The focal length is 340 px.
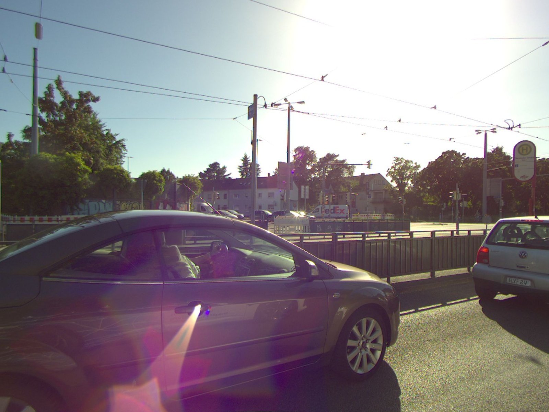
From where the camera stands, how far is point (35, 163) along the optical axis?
19.2 meters

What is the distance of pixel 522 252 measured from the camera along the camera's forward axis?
529cm

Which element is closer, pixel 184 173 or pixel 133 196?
pixel 133 196

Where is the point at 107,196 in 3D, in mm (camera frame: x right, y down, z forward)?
(-10964, -576, 21816)

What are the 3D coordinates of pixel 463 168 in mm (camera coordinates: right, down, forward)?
(35339, -6708, 64340)

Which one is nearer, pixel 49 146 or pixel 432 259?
pixel 432 259

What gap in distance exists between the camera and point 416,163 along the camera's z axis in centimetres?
7430

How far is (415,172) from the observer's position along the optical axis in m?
80.7

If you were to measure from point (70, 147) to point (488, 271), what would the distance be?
26203mm

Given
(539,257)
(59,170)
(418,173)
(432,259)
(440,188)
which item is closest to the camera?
(539,257)

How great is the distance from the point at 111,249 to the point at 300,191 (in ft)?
83.0

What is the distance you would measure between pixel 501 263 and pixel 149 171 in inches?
898

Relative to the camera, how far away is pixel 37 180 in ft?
61.9

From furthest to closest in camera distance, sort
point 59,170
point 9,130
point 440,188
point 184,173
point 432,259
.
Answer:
point 440,188 → point 184,173 → point 9,130 → point 59,170 → point 432,259

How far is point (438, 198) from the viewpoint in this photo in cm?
7084

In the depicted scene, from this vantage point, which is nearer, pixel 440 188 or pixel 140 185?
pixel 140 185

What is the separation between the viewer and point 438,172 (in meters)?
74.6

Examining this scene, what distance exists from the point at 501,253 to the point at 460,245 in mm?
2799

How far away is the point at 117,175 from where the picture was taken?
71.6 feet

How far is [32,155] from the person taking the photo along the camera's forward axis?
18784 mm

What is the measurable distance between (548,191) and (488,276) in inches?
3319

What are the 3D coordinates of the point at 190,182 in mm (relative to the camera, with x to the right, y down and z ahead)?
(-7576, -2049, 30175)

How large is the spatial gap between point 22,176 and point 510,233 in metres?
22.2
